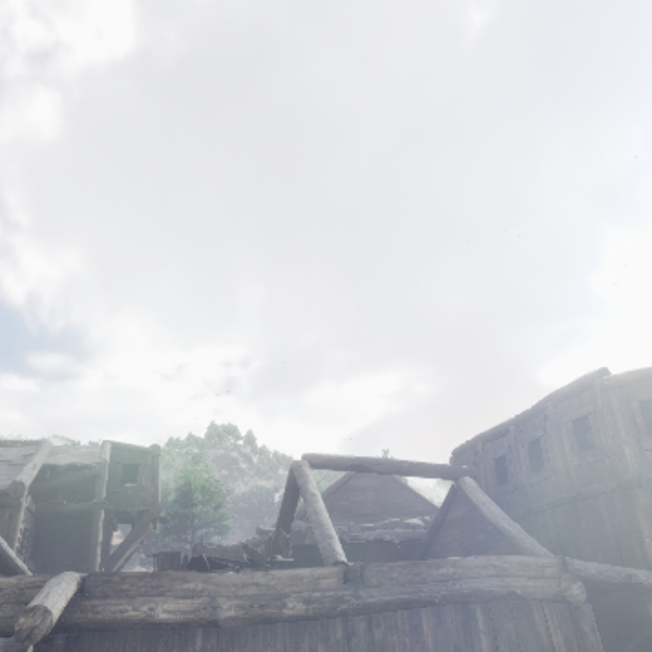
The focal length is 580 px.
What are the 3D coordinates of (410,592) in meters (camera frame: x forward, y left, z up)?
(10.93, -1.64, -5.03)

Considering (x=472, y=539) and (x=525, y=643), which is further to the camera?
(x=472, y=539)

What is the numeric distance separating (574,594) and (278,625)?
5919 mm

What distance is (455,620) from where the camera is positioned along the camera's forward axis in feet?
35.9

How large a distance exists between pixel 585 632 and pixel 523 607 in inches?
52.9

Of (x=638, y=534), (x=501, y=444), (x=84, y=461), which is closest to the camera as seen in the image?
(x=638, y=534)

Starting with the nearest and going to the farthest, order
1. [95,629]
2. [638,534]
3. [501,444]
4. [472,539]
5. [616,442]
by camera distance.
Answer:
[95,629], [638,534], [616,442], [472,539], [501,444]

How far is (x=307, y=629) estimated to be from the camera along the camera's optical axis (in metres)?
10.4

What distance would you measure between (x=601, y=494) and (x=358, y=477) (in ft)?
58.2

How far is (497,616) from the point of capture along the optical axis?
438 inches

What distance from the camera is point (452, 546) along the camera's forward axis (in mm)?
16794

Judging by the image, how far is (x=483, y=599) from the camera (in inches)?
439

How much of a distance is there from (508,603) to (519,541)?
2.01 meters

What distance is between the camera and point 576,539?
15398 mm

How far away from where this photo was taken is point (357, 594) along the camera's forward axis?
10752 mm

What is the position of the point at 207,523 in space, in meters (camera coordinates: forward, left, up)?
(45.21, 8.47, -14.90)

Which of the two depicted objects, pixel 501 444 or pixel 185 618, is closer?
pixel 185 618

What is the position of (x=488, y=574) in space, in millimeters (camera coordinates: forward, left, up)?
(11472, -3302, -5002)

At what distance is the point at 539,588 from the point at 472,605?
154 cm

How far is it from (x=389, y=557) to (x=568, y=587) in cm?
799

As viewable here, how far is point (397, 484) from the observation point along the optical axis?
31498mm

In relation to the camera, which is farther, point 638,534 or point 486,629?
point 638,534

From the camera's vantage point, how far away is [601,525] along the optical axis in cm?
1455
